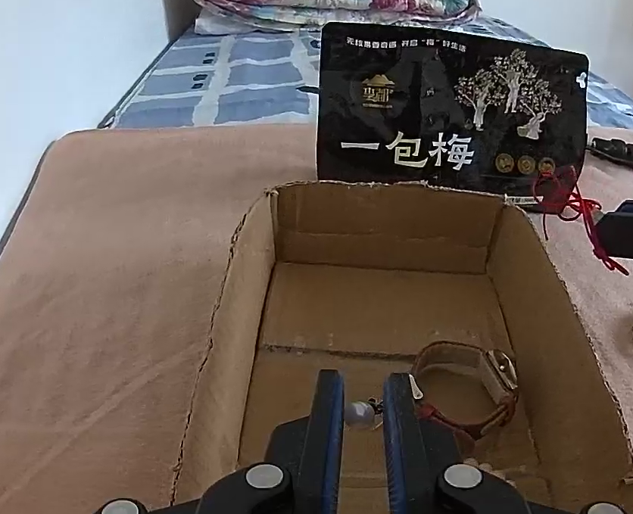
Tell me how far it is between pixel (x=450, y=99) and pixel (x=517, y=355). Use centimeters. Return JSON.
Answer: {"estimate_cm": 21.1}
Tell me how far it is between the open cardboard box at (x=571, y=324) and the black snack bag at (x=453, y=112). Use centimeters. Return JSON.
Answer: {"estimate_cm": 21.4}
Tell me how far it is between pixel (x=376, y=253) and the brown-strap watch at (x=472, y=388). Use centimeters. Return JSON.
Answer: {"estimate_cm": 11.6}
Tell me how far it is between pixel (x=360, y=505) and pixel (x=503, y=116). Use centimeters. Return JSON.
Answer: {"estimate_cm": 31.8}
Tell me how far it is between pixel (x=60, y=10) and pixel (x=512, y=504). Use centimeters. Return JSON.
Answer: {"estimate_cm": 60.7}
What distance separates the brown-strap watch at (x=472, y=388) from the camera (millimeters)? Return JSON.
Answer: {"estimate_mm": 243}
